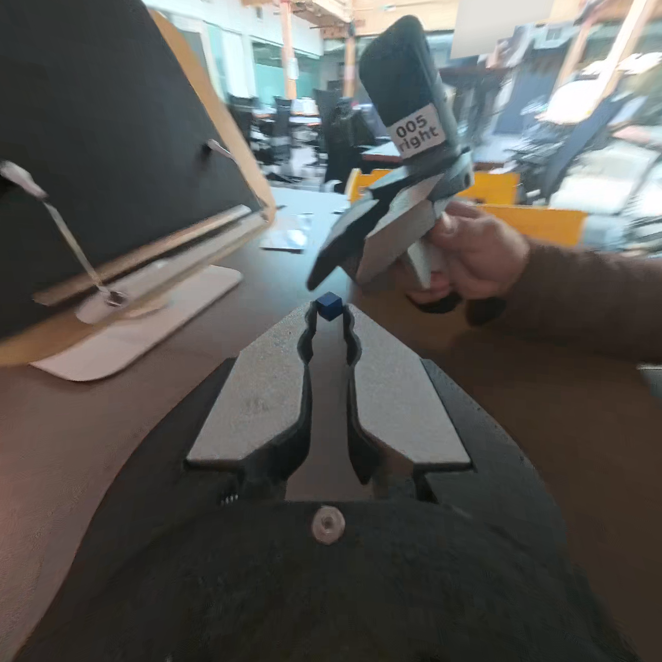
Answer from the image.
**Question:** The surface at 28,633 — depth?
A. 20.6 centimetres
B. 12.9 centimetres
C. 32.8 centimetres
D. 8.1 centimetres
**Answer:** B.

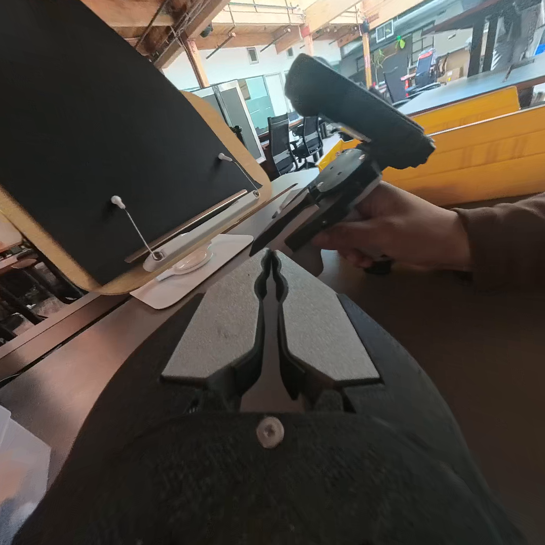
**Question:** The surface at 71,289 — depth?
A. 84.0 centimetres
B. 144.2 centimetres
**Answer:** B.

